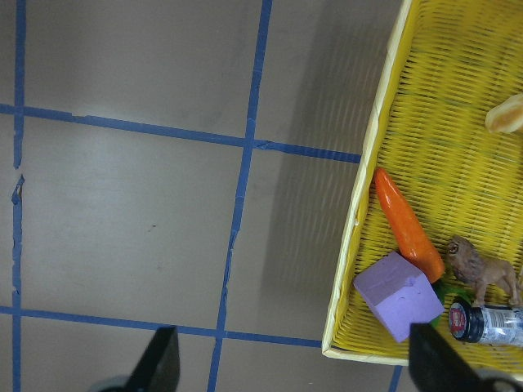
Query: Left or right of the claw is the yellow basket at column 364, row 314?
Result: Right
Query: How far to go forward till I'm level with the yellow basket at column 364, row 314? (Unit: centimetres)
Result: 27.8 cm
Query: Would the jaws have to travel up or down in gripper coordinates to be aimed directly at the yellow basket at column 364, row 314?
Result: Down
